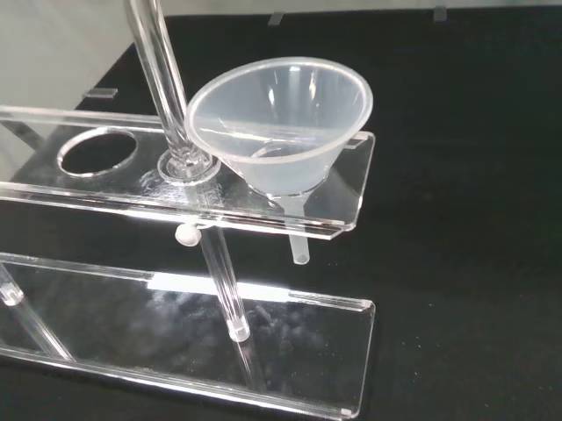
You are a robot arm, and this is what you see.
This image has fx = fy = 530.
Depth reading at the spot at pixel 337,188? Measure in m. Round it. 0.27 meters.
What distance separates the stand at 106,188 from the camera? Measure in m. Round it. 0.29 meters.
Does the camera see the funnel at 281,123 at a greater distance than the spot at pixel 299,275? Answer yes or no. No.
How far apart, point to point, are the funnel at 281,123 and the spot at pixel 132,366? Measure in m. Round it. 0.24 meters.
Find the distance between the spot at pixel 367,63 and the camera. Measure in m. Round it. 0.71 meters.
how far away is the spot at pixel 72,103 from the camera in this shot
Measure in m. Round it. 0.75 meters.
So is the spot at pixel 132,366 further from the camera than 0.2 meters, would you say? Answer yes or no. Yes.
